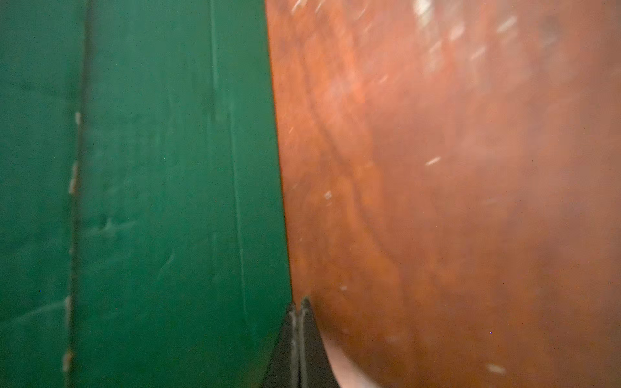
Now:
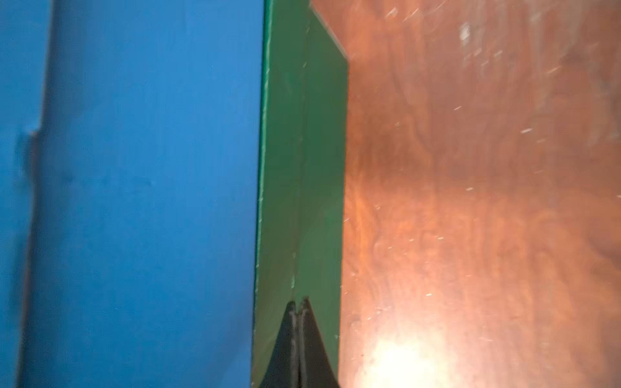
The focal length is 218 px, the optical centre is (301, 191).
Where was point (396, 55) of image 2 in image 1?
[311, 73]
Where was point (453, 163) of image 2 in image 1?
[450, 304]
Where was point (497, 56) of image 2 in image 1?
[519, 33]
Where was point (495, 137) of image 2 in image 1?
[556, 251]
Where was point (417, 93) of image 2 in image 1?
[353, 139]
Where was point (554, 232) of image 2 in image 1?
out of view
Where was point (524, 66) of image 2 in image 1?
[610, 42]
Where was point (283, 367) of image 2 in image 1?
on the gripper
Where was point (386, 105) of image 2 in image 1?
[306, 165]
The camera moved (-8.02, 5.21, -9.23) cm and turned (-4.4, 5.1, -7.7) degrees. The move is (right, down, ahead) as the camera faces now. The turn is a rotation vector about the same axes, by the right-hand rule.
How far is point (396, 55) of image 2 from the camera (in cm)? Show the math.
Same point in image 1: (311, 73)
Lens distortion: small, but non-square pixels can throw off triangulation
Estimated depth ≈ 19.2 cm
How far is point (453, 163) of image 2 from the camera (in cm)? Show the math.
Same point in image 1: (450, 304)
Lens distortion: small, but non-square pixels can throw off triangulation
Estimated depth ≈ 16.5 cm
